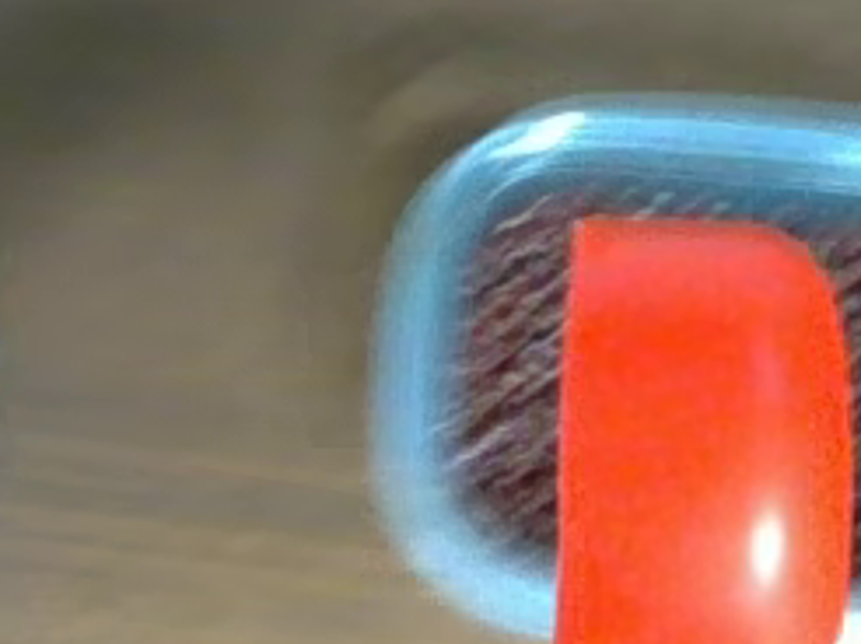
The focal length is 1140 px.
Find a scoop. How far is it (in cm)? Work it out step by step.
Location: (705, 365)
Edges: (562, 515), (849, 526)
Apparent size = √((849 − 562)² + (526 − 515)²) = 287 px
Physical size ≈ 2.8 cm
Depth = focal length × physical size ÷ apparent size = 1140 × 2.8 ÷ 287 = 11.1 cm
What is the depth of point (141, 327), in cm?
32.3
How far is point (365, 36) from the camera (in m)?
0.34
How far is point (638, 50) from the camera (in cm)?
34.2
